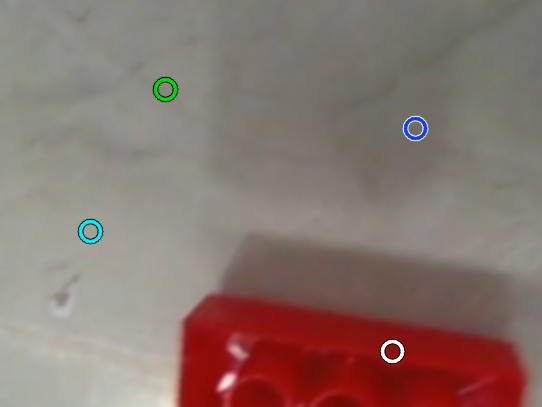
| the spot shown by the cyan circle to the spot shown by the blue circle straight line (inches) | 2.8 |
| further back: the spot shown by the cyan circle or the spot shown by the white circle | spot shown by the cyan circle |
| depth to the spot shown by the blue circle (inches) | 6.0 |
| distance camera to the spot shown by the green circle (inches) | 6.3 |
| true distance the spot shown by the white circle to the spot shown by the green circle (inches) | 2.7 |
